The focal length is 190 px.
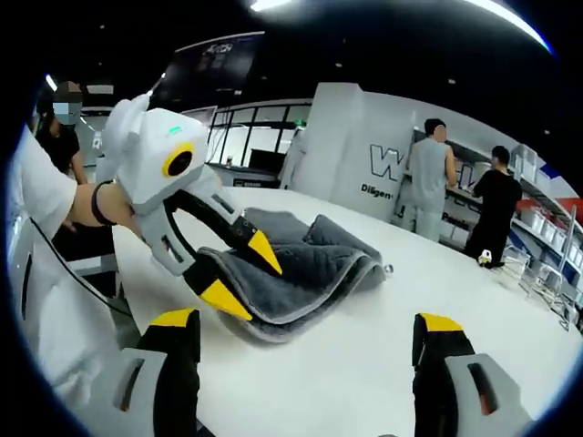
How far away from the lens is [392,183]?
8.210 ft

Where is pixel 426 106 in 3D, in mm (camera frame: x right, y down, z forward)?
(1871, -1827, 2014)

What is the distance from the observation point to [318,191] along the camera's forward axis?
9.586 feet

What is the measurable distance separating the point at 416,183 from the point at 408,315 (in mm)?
1634

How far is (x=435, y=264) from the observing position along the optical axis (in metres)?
0.526

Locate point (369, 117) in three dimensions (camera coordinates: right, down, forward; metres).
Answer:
(1.033, -1.689, 2.498)

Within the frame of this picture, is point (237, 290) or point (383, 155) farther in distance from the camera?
point (383, 155)

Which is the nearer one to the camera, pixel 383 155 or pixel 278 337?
pixel 278 337

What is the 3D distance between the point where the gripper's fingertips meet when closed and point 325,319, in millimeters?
101

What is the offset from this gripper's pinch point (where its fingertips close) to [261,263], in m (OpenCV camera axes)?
(-0.051, -0.020, 0.057)

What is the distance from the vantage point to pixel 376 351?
0.549 feet

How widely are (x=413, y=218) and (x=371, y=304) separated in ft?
5.394

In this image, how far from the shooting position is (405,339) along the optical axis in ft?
0.620

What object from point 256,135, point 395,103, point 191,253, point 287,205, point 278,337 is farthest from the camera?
point 256,135

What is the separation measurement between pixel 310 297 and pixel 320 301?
1.4 centimetres

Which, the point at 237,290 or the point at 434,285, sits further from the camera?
the point at 434,285

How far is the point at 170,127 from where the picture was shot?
0.092 metres

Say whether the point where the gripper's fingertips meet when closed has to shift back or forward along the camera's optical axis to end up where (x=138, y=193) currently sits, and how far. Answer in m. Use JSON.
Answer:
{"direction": "back", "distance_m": 0.032}

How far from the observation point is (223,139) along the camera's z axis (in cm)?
469.7

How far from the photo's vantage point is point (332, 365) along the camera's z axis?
0.476 ft

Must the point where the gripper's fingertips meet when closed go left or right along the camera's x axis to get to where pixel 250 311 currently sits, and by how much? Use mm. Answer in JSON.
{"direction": "left", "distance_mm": 61}

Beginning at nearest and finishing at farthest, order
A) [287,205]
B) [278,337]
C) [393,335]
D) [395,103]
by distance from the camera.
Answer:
[278,337] < [393,335] < [287,205] < [395,103]

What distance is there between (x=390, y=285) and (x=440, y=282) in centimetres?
19.5

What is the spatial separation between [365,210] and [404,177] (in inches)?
29.80

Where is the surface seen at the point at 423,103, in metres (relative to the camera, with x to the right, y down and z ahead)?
(1.827, -1.879, 2.032)

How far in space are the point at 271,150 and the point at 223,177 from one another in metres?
1.998

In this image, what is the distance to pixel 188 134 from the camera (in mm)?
100
